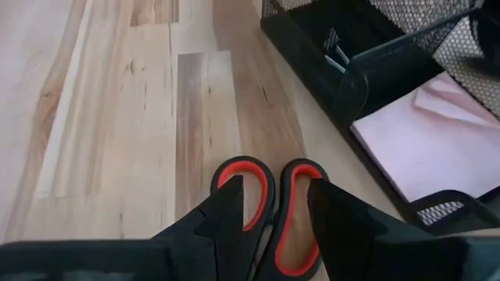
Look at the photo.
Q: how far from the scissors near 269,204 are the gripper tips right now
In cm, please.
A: 4.1 cm
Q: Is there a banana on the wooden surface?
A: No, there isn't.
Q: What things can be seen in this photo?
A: Scissors, a black mesh organizer, pink paper, a wooden surface, gripper fingers
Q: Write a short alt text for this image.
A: A dark gripper reaches over a wooden tabletop beside a black mesh organizer.
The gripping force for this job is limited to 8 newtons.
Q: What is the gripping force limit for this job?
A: The gripping force limit is 8 newtons.
